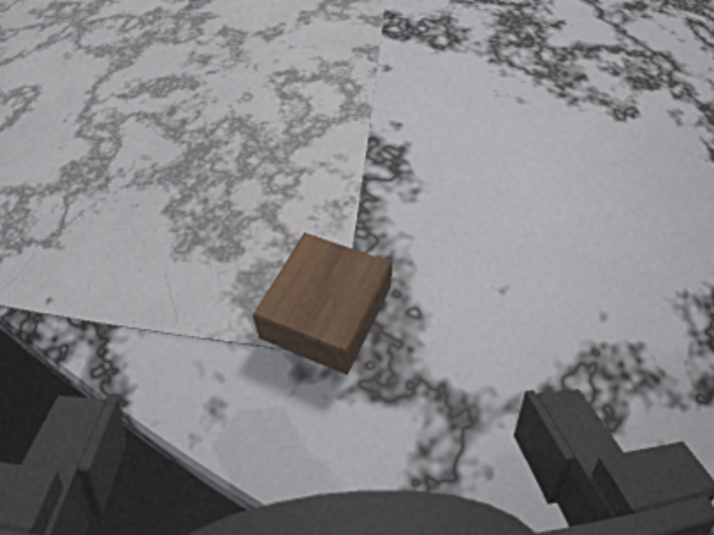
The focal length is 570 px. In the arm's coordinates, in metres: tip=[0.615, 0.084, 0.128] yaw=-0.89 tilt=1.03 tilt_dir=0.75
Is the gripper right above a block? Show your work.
Block: pixel (324, 301)
Spot straight below the gripper: (332, 468)
Offset right in the image ≈ 0.000 m
Offset up in the image ≈ 0.046 m
Image right, in the arm's axes = (cos(yaw), sin(yaw)) = (cos(-0.89), sin(-0.89)) = (0.629, -0.777)
Image up, in the arm's axes = (-sin(yaw), cos(yaw)) = (0.777, 0.629)
Move = offset right × image right + offset up × image up = 0.000 × (0.629, -0.777) + 0.046 × (0.777, 0.629) = (0.036, 0.029) m
Target = tip + move = (0.615, 0.084) + (0.036, 0.029) = (0.651, 0.113) m
Length of the move = √(0.036² + 0.029²) = 0.046 m
Lined up (within 0.02 m)? 0.046 ≥ 0.02, so no
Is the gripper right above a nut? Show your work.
Nut: pixel (197, 0)
Spot straight below the gripper: (332, 468)
Offset right in the image ≈ -0.064 m
Offset up in the image ≈ 0.267 m
Image right, in the arm's axes = (cos(yaw), sin(yaw)) = (cos(-0.89), sin(-0.89)) = (0.629, -0.777)
Image up, in the arm's axes = (-sin(yaw), cos(yaw)) = (0.777, 0.629)
Move = offset right × image right + offset up × image up = -0.064 × (0.629, -0.777) + 0.267 × (0.777, 0.629) = (0.167, 0.218) m
Target = tip + move = (0.615, 0.084) + (0.167, 0.218) = (0.782, 0.302) m
Length of the move = √(0.167² + 0.218²) = 0.275 m
Lined up (within 0.02 m)? 0.275 ≥ 0.02, so no
